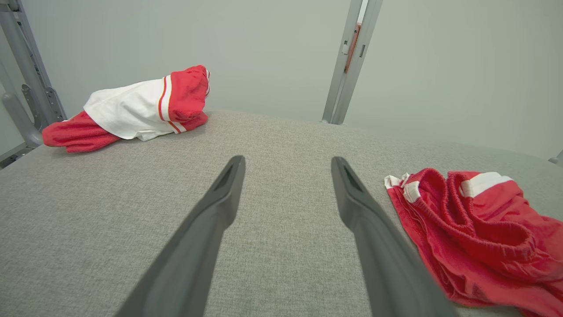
Q: Could you estimate how far the surface at (396, 29) is from the camera? Use a full sentence.
A: The z-distance from the camera to the surface at (396, 29) is 60.3 centimetres.
Q: Is it the surface at (314, 97) or the surface at (199, 180) that's closer to the camera? Use a full sentence.
A: Looking at the surface at (314, 97) and the surface at (199, 180), what sits nearer the lens is the surface at (199, 180).
Q: Farther one, the surface at (377, 30) or the surface at (337, 263)? Use a full sentence.
A: For the surface at (377, 30) versus the surface at (337, 263), the deeper object is the surface at (377, 30).
Q: Find the depth of the surface at (201, 29). Use a full sentence.
A: The camera sees the surface at (201, 29) at a depth of 62.1 centimetres.
Q: Find out if the surface at (323, 53) is farther than 30 centimetres from the camera
Return a boolean.
A: true
Q: I need the actual distance from the surface at (337, 263) to the surface at (396, 29), not the on-screen one. Use a full sentence.
A: The straight-line distance between the surface at (337, 263) and the surface at (396, 29) is 66.6 centimetres.
